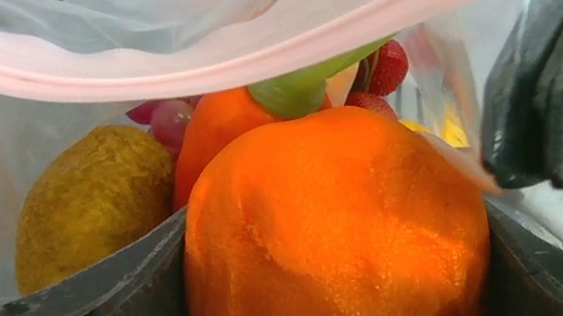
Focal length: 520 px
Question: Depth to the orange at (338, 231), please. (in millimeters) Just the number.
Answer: 96

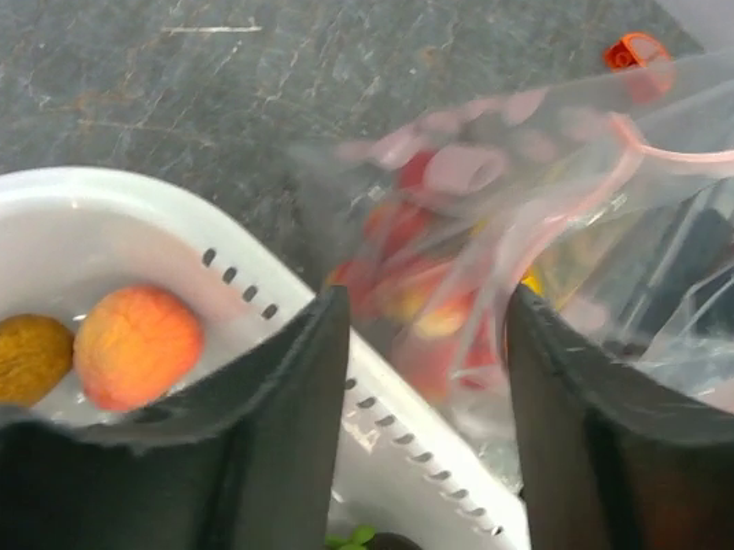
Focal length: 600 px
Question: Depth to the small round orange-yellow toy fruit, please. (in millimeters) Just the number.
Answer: 305

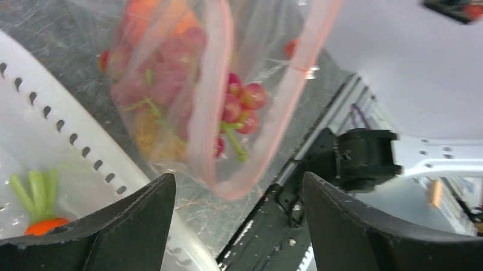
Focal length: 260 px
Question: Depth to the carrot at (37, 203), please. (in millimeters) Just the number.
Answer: 242

